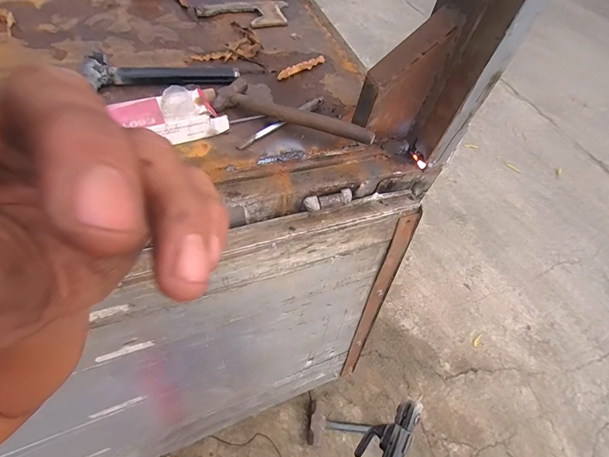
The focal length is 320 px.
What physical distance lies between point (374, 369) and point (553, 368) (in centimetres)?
86.6

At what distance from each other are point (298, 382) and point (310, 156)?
0.752 meters

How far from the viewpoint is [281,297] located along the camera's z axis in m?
0.632

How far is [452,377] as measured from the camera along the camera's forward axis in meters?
1.449

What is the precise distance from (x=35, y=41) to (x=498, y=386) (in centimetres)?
194.2

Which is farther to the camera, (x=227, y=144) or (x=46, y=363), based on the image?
(x=227, y=144)

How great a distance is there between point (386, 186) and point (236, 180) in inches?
10.56

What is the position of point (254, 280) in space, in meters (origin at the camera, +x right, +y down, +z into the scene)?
(-0.088, 0.091, 0.556)

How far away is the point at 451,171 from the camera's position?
2084 millimetres

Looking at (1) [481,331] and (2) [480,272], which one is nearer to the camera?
(1) [481,331]

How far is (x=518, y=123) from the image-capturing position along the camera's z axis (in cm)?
237.0

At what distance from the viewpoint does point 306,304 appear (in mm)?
688

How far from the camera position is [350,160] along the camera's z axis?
55.8cm

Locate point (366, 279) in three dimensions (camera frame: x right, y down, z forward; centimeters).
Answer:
(13.9, 11.4, 71.4)

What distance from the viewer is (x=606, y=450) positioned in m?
1.332

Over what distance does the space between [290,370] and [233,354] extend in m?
0.258

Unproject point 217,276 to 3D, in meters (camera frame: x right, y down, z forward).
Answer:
(-0.139, 0.077, 0.511)

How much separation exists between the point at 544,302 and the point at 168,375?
1856 mm

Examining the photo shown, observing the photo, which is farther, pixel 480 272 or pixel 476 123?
pixel 476 123

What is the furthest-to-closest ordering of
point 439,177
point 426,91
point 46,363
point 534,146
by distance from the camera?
point 534,146 > point 439,177 > point 426,91 > point 46,363

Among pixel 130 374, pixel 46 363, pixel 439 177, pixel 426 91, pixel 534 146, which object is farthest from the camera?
pixel 534 146

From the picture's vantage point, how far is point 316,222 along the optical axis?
1.770 ft

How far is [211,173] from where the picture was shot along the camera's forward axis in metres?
0.493
